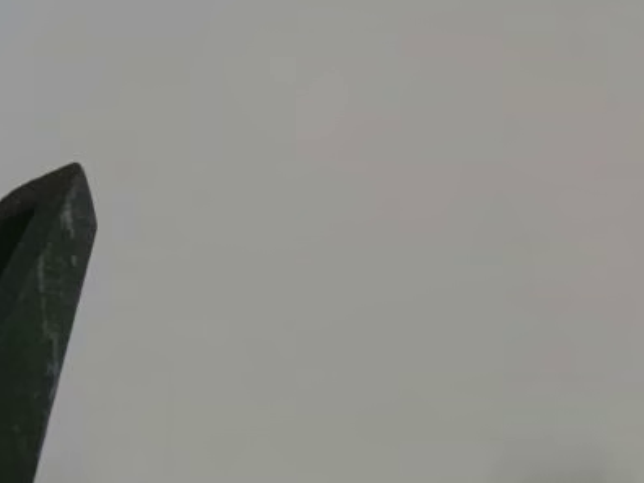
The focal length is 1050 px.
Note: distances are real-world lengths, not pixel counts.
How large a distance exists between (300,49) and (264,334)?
0.113m

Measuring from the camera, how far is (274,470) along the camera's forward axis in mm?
218

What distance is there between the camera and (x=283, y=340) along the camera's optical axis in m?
0.243

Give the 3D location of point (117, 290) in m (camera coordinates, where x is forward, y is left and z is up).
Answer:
(0.268, 0.051, -0.012)

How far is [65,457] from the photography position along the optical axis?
0.771 ft

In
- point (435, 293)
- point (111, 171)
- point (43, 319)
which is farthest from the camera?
point (111, 171)

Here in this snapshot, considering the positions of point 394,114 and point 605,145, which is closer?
point 605,145

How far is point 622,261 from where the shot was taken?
23.3 cm

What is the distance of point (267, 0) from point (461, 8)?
69 millimetres

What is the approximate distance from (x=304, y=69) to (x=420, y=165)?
0.063 m

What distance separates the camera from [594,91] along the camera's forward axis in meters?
0.277

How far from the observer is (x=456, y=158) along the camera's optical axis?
27.2 cm

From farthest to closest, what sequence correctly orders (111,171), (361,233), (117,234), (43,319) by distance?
1. (111,171)
2. (117,234)
3. (361,233)
4. (43,319)

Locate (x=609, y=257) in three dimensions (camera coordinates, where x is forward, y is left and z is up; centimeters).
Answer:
(23.5, -6.6, -0.4)

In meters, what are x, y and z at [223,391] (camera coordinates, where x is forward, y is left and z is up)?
(0.236, 0.021, -0.033)

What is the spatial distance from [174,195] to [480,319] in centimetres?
9.9

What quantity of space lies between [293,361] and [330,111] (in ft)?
0.295

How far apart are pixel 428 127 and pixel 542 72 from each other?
0.120 ft

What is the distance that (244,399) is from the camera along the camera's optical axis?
0.765 ft

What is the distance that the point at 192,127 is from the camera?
0.310 metres

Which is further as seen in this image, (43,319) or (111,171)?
(111,171)

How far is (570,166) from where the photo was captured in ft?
0.849

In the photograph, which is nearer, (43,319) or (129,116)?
(43,319)
